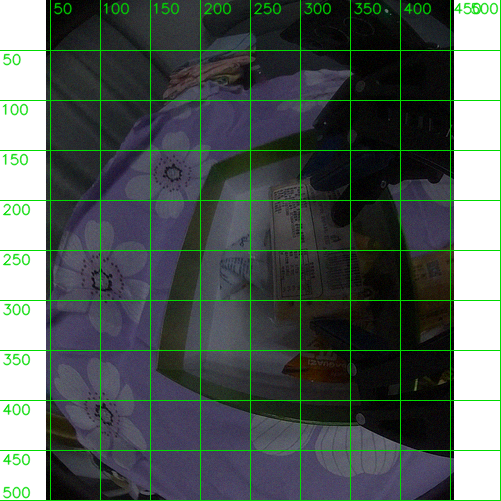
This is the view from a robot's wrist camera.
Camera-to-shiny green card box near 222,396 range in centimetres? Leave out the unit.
10.5
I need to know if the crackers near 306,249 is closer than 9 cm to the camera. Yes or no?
No
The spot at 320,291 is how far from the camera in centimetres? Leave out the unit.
10.3
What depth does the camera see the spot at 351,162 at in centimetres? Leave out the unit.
7.2
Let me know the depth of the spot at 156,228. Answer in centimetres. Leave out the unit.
36.4
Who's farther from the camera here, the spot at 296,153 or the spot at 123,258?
spot at 123,258
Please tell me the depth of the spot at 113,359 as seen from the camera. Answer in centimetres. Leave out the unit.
25.1
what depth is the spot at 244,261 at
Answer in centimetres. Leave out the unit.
17.4
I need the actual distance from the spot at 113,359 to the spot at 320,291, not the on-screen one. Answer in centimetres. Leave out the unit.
40.1
